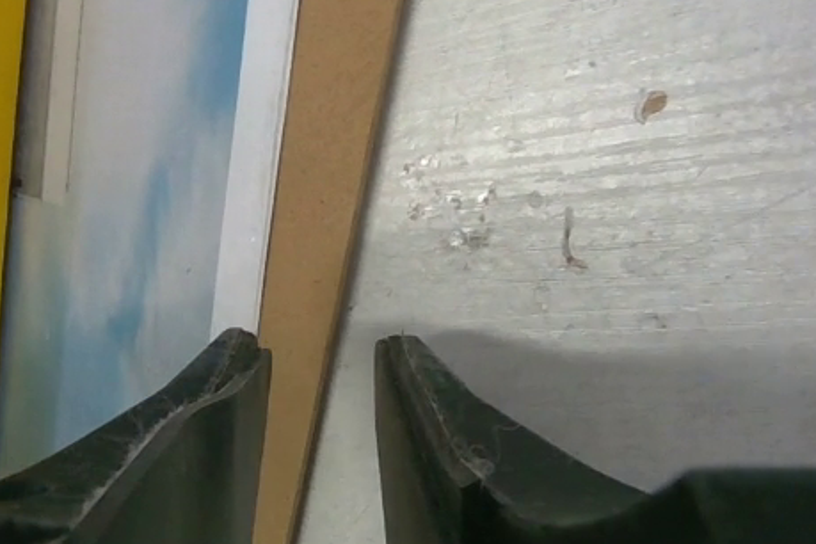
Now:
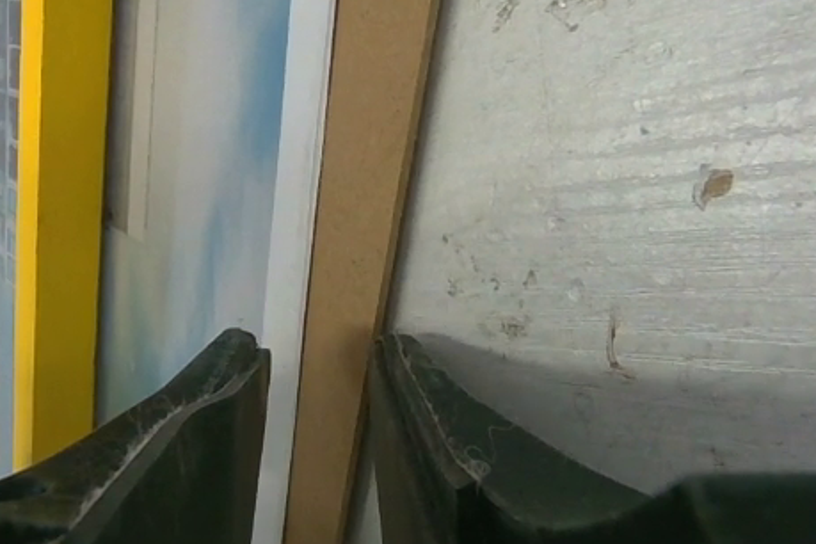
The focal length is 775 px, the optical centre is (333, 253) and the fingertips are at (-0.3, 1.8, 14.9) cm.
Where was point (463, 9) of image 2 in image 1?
out of view
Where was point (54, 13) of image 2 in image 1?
out of view
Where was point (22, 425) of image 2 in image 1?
out of view
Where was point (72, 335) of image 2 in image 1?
out of view
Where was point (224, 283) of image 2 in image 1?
[169, 237]
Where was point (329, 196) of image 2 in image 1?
[295, 143]
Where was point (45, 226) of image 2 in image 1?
out of view
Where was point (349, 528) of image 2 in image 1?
[304, 499]
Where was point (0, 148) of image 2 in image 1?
out of view
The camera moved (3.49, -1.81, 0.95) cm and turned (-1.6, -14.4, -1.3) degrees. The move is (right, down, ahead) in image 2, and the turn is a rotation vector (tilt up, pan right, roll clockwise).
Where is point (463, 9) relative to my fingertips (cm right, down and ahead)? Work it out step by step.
Match in image 1: out of view, so can't triangulate
Depth ≈ 13.4 cm
Right of the camera = (x − centre x) × depth / focal length = (463 − 333) × 13.4 / 775 = 2.2 cm
Down from the camera = (y − centre y) × depth / focal length = (9 − 253) × 13.4 / 775 = -4.2 cm
Offset = (right, down, depth) − fingertips = (2.2, -4.2, 13.4) − (-0.3, 1.8, 14.9) = (2.5, -6.0, -1.5) cm
Between the fingers? no
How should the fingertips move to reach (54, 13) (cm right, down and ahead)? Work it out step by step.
Match in image 1: out of view, so can't triangulate
Depth ≈ 20.9 cm
Right of the camera = (x − centre x) × depth / focal length = (54 − 333) × 20.9 / 775 = -7.5 cm
Down from the camera = (y − centre y) × depth / focal length = (13 − 253) × 20.9 / 775 = -6.5 cm
Offset = (right, down, depth) − fingertips = (-7.5, -6.5, 20.9) − (-0.3, 1.8, 14.9) = (-7.2, -8.3, 6.0) cm
Between the fingers? no
